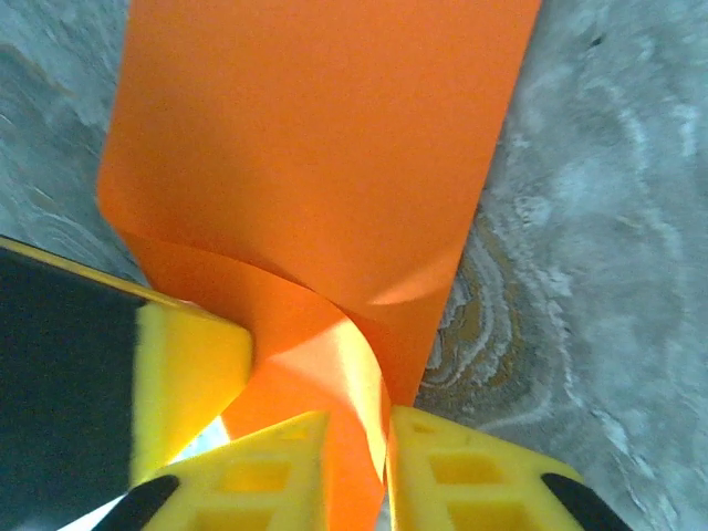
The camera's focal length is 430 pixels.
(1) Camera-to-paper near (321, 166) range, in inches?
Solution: 3.9
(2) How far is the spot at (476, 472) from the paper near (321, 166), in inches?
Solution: 2.7
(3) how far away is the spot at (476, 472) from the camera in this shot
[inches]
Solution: 2.8
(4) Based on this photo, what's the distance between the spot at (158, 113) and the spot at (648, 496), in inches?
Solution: 5.7
